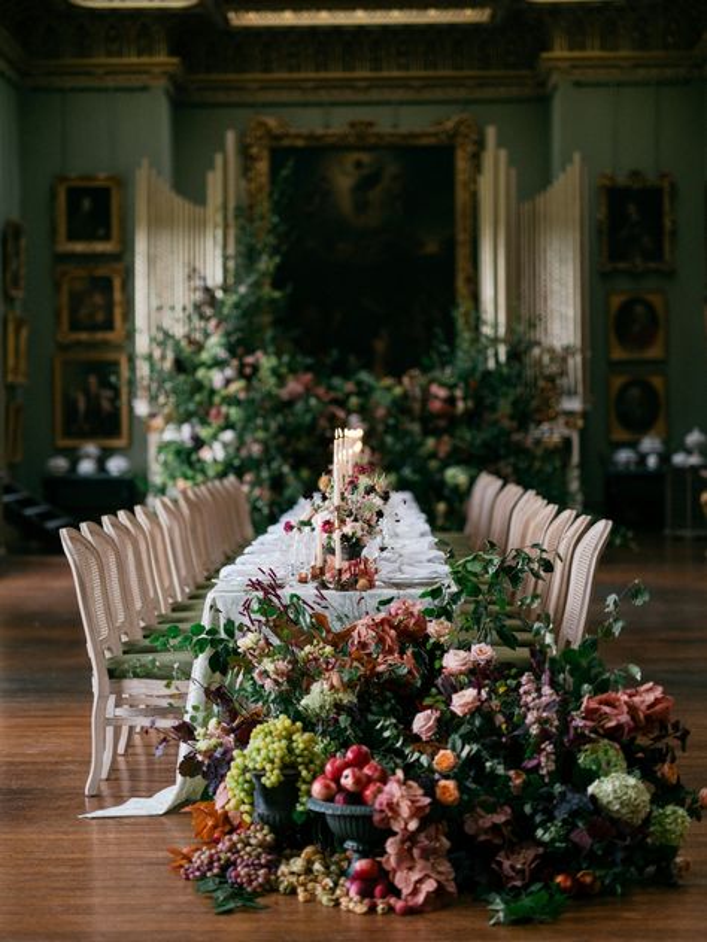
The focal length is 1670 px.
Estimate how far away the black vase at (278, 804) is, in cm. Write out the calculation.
Edges: (285, 772), (285, 837)
Physical size ≈ 20.1 cm
Apparent size = 837 - 772 = 65 px
Depth = focal length * physical size / apparent size = 1670 * 20.1 / 65 = 516.4 cm
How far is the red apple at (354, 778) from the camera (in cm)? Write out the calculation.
Edges: (340, 779), (366, 779)
Physical size ≈ 7.7 cm
Apparent size = 366 - 340 = 26 px
Depth = focal length * physical size / apparent size = 1670 * 7.7 / 26 = 494.6 cm
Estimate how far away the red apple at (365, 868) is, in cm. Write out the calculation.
Edges: (352, 870), (379, 870)
Physical size ≈ 8.1 cm
Apparent size = 379 - 352 = 27 px
Depth = focal length * physical size / apparent size = 1670 * 8.1 / 27 = 501.0 cm
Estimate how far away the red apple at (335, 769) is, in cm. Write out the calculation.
Edges: (342, 755), (328, 779)
Physical size ≈ 8.2 cm
Apparent size = sqrt((342 - 328)^2 + (779 - 755)^2) = 28 px
Depth = focal length * physical size / apparent size = 1670 * 8.2 / 28 = 489.1 cm
